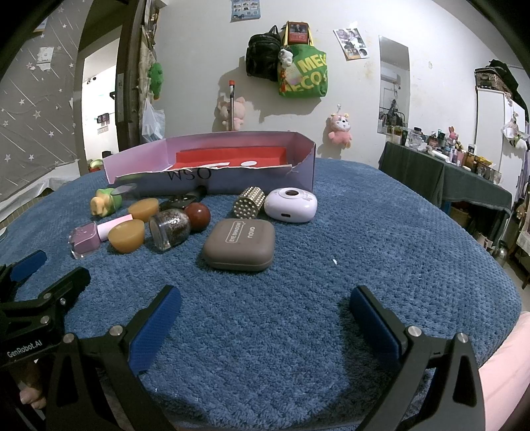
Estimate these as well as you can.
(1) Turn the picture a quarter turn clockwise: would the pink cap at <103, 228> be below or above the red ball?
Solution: Above
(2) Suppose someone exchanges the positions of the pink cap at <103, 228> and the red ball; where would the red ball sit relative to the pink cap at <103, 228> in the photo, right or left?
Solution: Left
